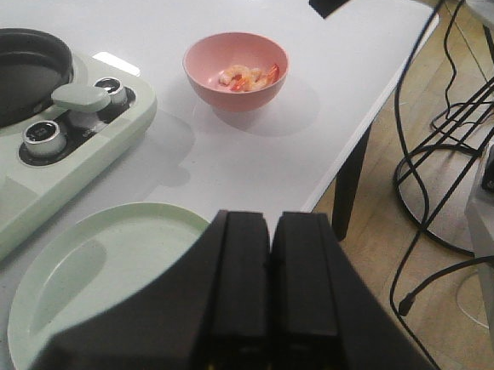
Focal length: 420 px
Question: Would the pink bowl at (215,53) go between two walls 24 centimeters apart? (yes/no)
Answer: Yes

